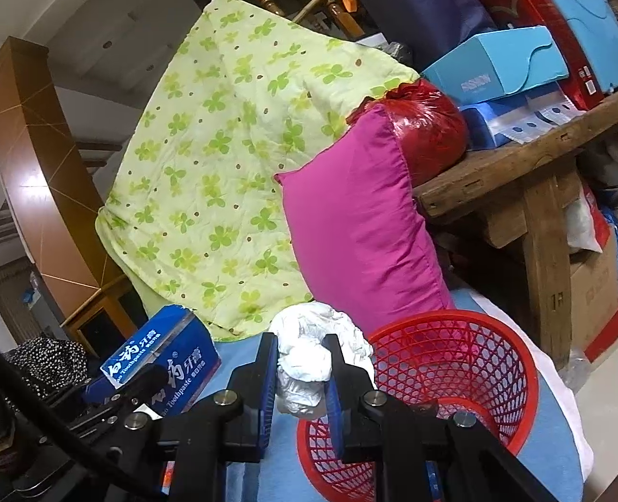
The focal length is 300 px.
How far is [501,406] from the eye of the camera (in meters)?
0.241

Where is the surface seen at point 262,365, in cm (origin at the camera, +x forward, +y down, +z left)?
(9.9, 4.1, 1.6)

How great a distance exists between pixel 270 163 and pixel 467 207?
2.168ft

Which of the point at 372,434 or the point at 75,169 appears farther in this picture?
the point at 75,169

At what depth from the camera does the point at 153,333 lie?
206 mm

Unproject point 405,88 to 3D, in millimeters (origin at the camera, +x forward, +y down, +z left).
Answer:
(415, -266, -159)

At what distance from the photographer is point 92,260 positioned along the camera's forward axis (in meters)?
1.101

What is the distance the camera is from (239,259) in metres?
1.164

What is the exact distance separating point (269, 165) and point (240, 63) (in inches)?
16.75

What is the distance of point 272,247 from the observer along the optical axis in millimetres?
1126

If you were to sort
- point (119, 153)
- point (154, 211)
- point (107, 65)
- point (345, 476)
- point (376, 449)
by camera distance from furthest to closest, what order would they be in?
1. point (119, 153)
2. point (107, 65)
3. point (154, 211)
4. point (345, 476)
5. point (376, 449)

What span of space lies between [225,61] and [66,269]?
1170 mm

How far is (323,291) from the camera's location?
53.1 centimetres

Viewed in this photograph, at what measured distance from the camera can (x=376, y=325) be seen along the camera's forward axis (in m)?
0.406

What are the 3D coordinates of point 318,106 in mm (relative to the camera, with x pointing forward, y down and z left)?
(662, -354, -26)

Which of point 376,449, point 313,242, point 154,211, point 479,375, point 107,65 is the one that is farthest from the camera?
point 107,65

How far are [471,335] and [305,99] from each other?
2.132ft

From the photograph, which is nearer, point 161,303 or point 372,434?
point 372,434

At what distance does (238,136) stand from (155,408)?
111.4 cm

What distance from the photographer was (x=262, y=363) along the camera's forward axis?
100 mm

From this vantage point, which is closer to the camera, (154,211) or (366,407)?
(366,407)

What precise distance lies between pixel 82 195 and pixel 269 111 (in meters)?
1.140

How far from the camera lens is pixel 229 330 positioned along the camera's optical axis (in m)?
1.064
